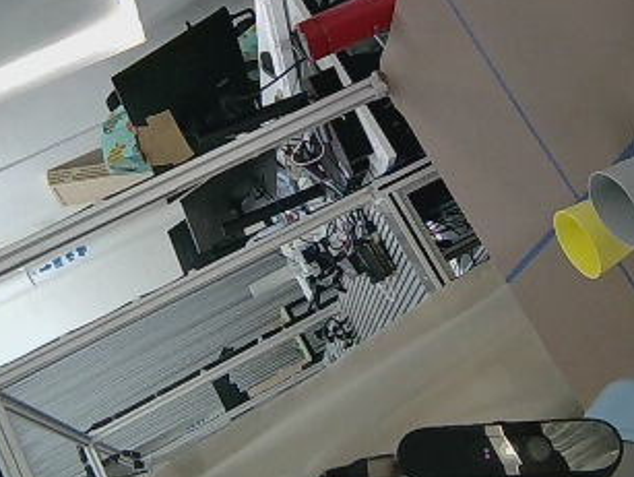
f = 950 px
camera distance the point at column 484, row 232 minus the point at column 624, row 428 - 0.95 metres
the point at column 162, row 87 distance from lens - 2.35 metres
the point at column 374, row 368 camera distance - 2.02 metres
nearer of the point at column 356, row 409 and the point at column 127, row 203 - the point at column 127, row 203
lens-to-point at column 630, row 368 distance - 1.20 metres
